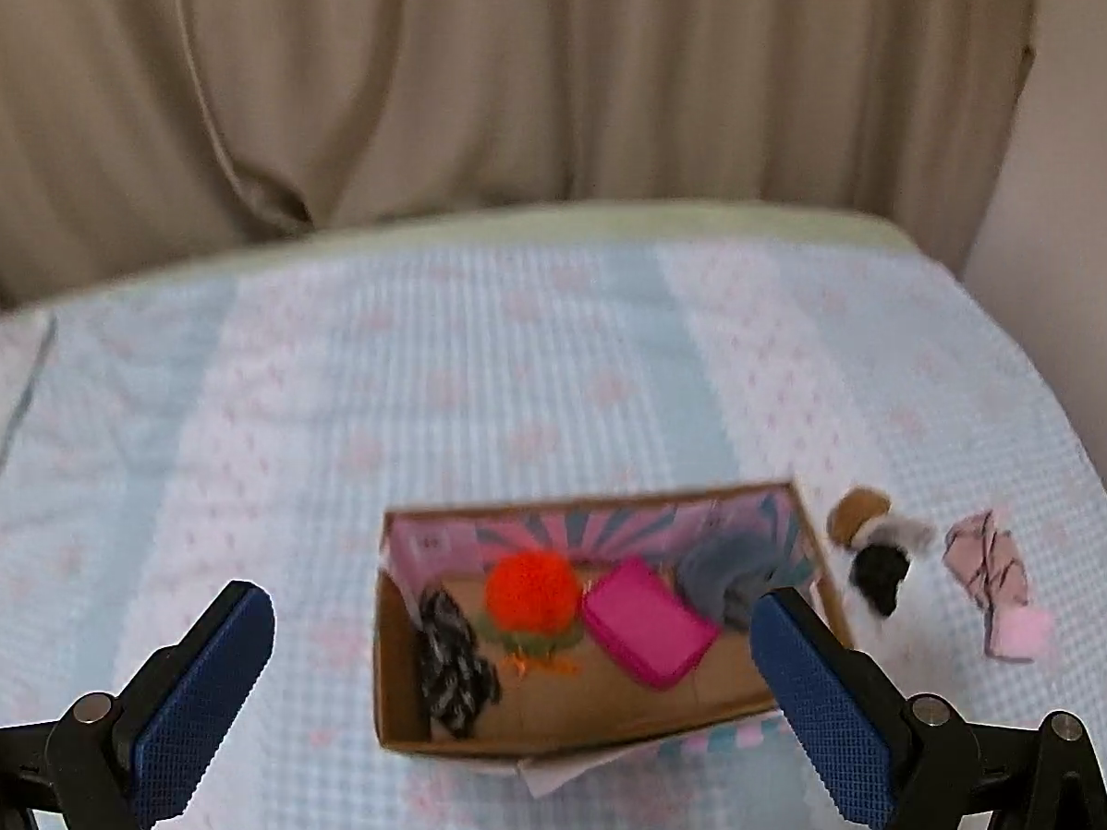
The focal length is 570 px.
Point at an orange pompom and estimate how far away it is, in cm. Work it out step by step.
Location: (531, 594)
Opposite edges: (484, 593), (580, 593)
Span in the image = 580 − 484 = 96 px
True span ≈ 7.6 cm
Depth = focal length × true span ÷ span in the image = 570 × 7.6 ÷ 96 = 45.1 cm
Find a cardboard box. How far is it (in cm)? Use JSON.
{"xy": [547, 715], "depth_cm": 41.2}
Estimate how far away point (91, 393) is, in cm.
68.0
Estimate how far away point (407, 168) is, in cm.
82.1
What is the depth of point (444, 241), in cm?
83.3
